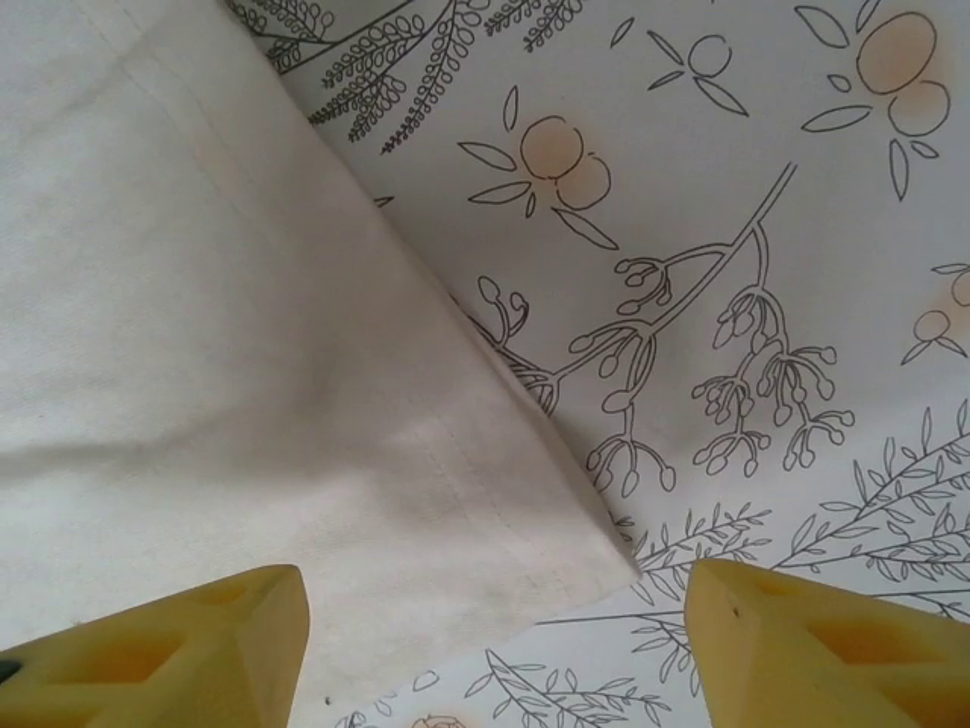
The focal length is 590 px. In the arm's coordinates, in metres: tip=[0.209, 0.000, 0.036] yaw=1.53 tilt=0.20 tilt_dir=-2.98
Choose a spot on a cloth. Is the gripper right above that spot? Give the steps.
Cloth: pixel (244, 385)
Spot straight below the gripper: (499, 513)
Offset right in the image ≈ -0.048 m
Offset up in the image ≈ 0.026 m
Image right, in the arm's axes = (cos(yaw), sin(yaw)) = (cos(1.53), sin(1.53)) = (0.041, 0.999)
Image up, in the arm's axes = (-sin(yaw), cos(yaw)) = (-0.999, 0.041)
Move = offset right × image right + offset up × image up = -0.048 × (0.041, 0.999) + 0.026 × (-0.999, 0.041) = (-0.028, -0.047) m
Target = tip + move = (0.209, 0.000) + (-0.028, -0.047) = (0.181, -0.047) m
Length of the move = √((-0.028)² + (-0.047)²) = 0.055 m
Lined up (within 0.02 m)? 0.055 ≥ 0.02, so no
